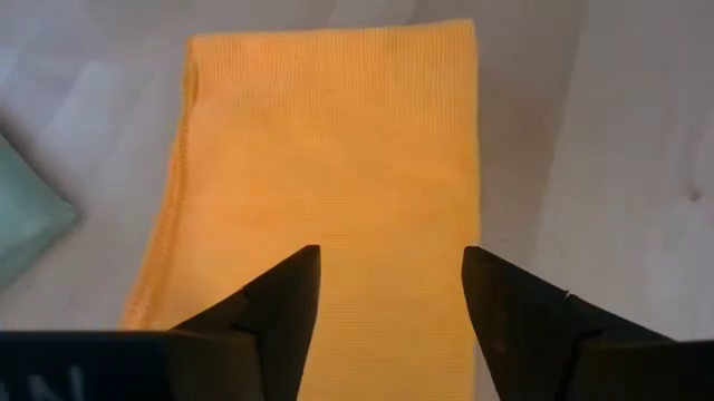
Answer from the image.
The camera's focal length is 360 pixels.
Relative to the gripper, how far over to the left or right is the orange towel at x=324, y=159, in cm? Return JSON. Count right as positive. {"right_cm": -2.8}
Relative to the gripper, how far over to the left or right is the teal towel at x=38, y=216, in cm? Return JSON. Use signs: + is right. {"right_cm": -17.3}
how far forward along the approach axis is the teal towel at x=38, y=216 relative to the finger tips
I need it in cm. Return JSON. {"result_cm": 7.0}
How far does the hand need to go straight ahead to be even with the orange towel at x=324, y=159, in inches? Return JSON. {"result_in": 3.1}
